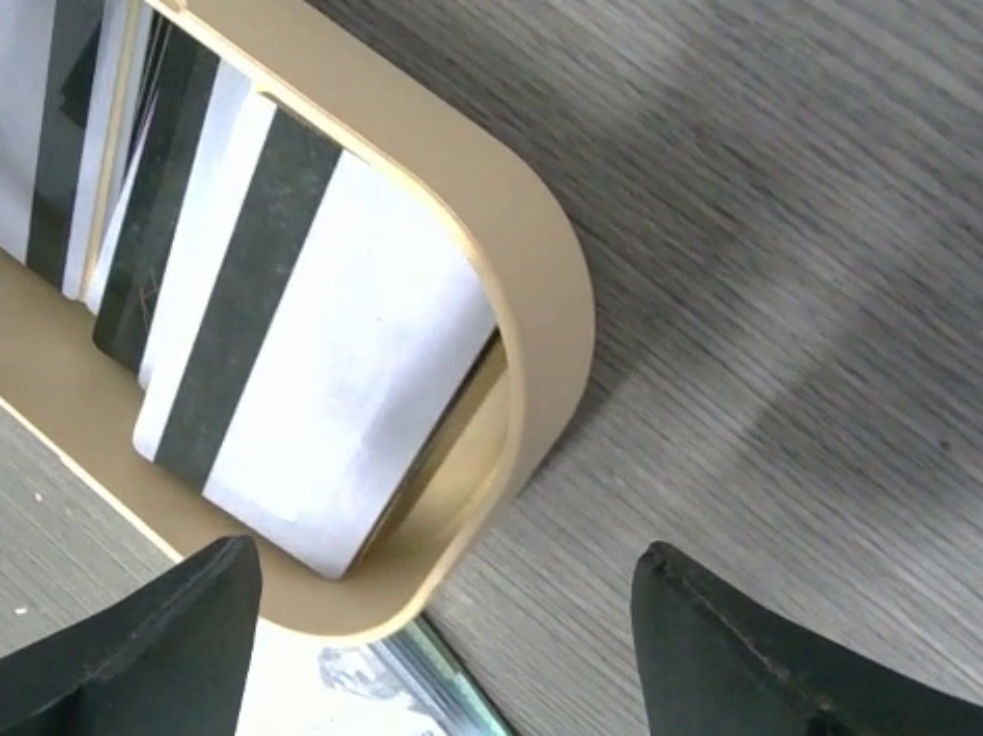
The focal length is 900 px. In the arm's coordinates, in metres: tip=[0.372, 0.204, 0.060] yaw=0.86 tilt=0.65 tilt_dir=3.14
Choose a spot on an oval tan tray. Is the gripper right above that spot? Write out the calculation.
Oval tan tray: at (36, 362)
Going straight down, the gripper lands at: (453, 546)
Gap right in the image ≈ -0.112 m
Gap up in the image ≈ 0.015 m
Image right, in the arm's axes = (cos(yaw), sin(yaw)) = (cos(0.86), sin(0.86)) = (0.652, 0.758)
Image up, in the arm's axes = (-sin(yaw), cos(yaw)) = (-0.758, 0.652)
Move = gap right * image right + gap up * image up = -0.112 * (0.652, 0.758) + 0.015 * (-0.758, 0.652) = (-0.084, -0.075) m
Goal = tip + move = (0.372, 0.204) + (-0.084, -0.075) = (0.288, 0.129) m
Length of the move = sqrt((-0.084)^2 + (-0.075)^2) = 0.113 m
Lined up (within 0.02 m)? 0.113 >= 0.02, so no
